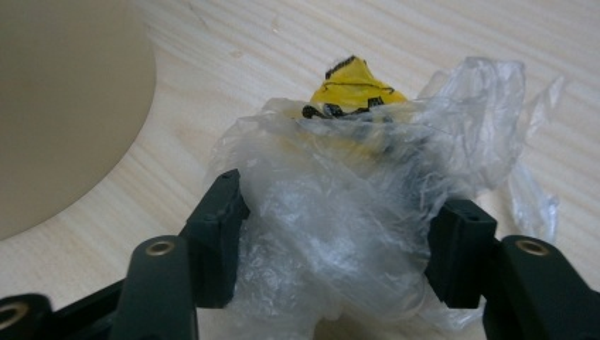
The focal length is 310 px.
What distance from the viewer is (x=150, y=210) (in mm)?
114

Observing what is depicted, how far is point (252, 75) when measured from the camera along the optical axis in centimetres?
14.1

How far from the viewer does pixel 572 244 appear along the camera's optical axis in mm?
112

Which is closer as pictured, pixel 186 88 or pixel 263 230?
pixel 263 230

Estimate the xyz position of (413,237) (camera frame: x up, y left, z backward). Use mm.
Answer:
(-18, -30, -80)

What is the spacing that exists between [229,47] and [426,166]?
0.109m

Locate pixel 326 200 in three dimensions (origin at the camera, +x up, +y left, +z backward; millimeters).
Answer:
(-8, -7, -83)

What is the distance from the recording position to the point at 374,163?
8.5 centimetres

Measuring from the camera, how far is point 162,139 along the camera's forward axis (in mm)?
126

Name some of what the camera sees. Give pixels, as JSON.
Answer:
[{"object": "yellow scrap", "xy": [354, 88]}, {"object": "crumpled clear plastic wrapper", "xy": [368, 157]}]

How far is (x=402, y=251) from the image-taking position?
80 millimetres

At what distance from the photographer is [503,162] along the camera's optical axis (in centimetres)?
10.2

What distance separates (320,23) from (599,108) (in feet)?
0.434

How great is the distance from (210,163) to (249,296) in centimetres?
5.6

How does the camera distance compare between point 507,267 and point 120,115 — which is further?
point 120,115

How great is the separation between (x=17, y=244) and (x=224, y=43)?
0.115 m

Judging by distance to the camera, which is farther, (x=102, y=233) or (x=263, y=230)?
(x=102, y=233)

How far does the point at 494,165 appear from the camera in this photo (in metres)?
0.100
